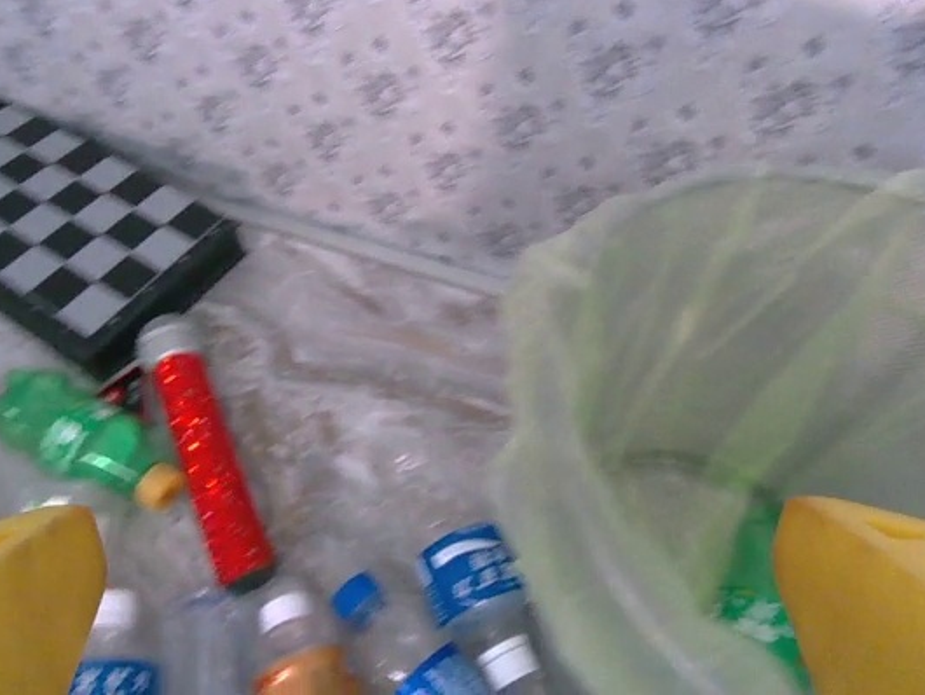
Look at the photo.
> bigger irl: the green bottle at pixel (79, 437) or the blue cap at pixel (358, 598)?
the green bottle
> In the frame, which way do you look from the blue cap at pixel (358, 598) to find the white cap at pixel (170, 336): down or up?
up
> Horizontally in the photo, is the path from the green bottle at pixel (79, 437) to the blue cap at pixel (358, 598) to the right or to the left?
right
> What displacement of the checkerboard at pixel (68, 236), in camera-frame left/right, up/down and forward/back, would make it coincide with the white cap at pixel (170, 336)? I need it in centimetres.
right: 12.2 cm, down: 8.4 cm and back: 7.4 cm
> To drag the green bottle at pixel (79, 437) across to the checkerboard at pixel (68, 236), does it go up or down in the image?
up
